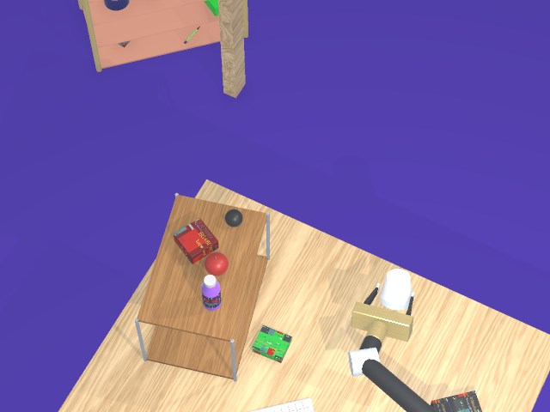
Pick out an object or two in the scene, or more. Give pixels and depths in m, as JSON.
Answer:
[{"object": "ball", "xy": [234, 218], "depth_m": 3.340}, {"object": "bottle", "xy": [210, 293], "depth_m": 3.176}]

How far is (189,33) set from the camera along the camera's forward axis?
5.036m

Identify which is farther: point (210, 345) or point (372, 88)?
point (372, 88)

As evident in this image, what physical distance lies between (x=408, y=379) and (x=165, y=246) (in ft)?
2.432

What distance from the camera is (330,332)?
3509 millimetres

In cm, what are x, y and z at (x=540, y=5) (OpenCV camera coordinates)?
(105.6, -79.7, 511.2)

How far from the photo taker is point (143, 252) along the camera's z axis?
4.562 m

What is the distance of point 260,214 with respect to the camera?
3397mm

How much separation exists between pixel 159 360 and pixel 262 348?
10.98 inches

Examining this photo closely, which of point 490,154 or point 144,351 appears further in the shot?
point 490,154

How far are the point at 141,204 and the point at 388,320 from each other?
166.5 centimetres

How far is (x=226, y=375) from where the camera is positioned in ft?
11.276

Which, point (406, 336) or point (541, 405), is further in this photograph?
point (541, 405)

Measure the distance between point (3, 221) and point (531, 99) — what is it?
2018 millimetres

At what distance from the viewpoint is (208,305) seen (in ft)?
10.602

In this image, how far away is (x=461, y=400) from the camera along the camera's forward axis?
3.327 metres

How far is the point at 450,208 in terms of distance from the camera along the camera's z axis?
465.2 cm

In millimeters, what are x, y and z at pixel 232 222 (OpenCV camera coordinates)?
(-110, 44, 3344)
